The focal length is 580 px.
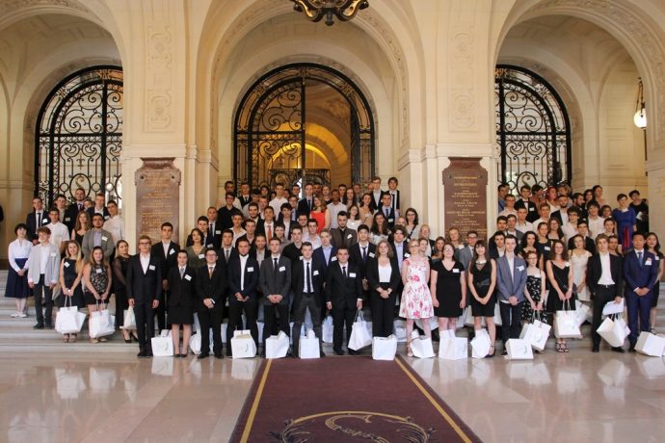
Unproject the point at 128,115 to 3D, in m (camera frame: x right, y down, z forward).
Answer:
(-3.31, -1.73, 9.46)

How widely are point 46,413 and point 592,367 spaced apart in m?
5.51

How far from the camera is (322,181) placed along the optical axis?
712 inches

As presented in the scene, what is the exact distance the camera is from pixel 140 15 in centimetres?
942

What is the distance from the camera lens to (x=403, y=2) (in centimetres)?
998

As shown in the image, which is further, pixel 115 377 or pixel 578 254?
pixel 578 254

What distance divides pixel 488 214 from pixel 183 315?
5.13 metres

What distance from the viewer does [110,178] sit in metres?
13.7

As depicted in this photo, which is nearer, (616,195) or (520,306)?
(520,306)

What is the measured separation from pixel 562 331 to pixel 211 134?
21.5ft

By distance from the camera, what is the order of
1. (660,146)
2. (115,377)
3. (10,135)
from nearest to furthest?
(115,377)
(660,146)
(10,135)

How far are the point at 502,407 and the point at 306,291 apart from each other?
10.0ft

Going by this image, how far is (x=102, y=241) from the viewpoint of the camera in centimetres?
826

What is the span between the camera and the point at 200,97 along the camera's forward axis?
10008 mm

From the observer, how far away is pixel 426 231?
318 inches

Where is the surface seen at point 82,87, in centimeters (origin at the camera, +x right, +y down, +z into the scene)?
(-594, -319, 1386)

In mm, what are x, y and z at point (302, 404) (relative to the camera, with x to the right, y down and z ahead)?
(-260, 1574, 5000)

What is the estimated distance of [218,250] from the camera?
767 centimetres

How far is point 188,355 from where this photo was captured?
23.6 ft

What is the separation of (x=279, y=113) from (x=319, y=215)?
673 centimetres

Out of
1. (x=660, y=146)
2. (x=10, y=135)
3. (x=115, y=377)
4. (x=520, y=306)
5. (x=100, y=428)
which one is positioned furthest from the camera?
(x=10, y=135)

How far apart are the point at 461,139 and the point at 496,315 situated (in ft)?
10.9
